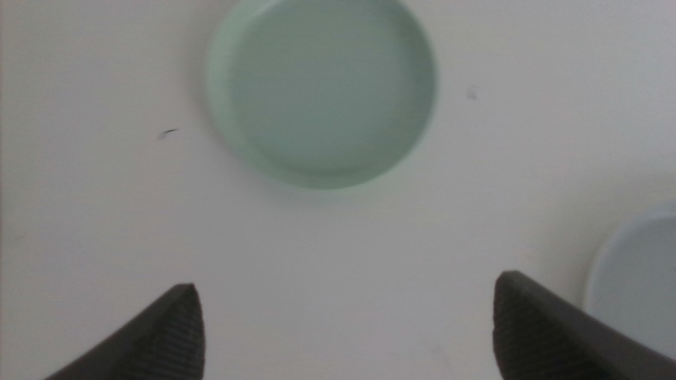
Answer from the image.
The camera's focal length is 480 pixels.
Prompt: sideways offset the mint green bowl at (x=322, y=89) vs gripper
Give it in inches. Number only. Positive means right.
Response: -0.6

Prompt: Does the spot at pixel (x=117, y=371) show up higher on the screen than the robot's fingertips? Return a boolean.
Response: false

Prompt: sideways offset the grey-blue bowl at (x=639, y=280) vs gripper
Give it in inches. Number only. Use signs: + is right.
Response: 8.6

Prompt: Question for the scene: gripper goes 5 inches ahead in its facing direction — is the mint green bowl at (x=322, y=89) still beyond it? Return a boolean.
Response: true

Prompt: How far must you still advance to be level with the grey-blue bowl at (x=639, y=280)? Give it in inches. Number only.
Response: 8.0

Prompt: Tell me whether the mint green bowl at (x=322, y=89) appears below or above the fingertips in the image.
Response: above

